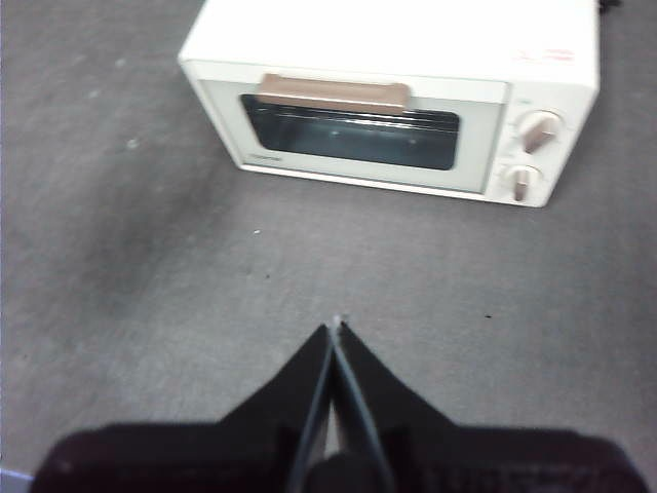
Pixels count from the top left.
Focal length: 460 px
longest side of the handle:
0.132 m
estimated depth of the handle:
0.403 m
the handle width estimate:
0.025 m
